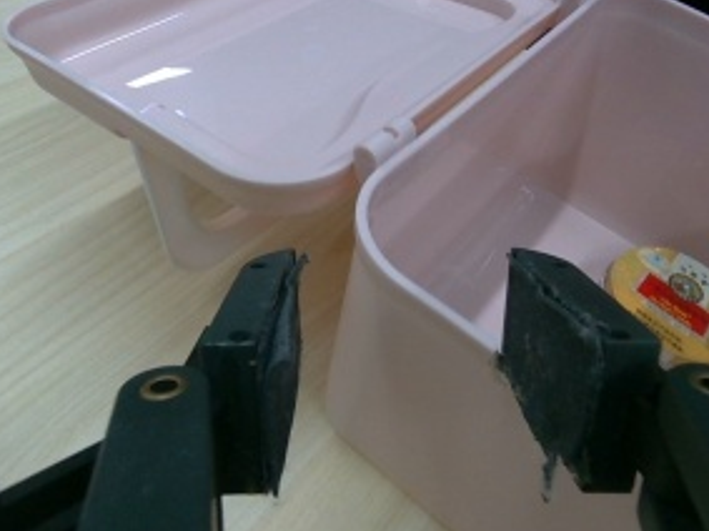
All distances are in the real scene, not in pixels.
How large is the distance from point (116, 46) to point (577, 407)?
9.42 inches

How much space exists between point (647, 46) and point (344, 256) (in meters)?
0.18

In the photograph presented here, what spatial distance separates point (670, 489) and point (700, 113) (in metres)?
0.26

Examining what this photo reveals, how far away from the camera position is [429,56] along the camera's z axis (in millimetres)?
253

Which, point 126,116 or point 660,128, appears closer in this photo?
point 126,116

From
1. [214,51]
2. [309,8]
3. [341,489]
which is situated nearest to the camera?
[341,489]

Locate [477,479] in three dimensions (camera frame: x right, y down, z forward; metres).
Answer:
(0.041, 0.072, 0.183)

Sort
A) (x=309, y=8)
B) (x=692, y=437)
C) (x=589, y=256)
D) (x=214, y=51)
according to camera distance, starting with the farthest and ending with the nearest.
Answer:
(x=589, y=256) > (x=309, y=8) > (x=214, y=51) > (x=692, y=437)

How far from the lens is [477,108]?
18.9 cm

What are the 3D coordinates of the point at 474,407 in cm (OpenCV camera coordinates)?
(3.5, 4.1, 15.7)

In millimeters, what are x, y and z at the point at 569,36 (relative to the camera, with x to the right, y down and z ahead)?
(95, -101, 236)

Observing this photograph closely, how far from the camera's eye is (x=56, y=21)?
222mm

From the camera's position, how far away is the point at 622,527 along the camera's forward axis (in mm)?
147

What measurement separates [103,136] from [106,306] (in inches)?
4.79

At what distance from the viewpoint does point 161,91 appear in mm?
223

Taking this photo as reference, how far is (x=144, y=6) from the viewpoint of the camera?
0.800 feet

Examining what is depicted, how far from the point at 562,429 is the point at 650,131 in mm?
256

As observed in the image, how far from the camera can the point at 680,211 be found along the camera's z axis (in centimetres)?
29.6

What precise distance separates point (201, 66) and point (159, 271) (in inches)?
4.02

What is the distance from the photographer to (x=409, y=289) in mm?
142

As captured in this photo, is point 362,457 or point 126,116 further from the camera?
point 362,457

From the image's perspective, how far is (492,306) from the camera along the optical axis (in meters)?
0.29

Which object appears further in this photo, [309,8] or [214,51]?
[309,8]
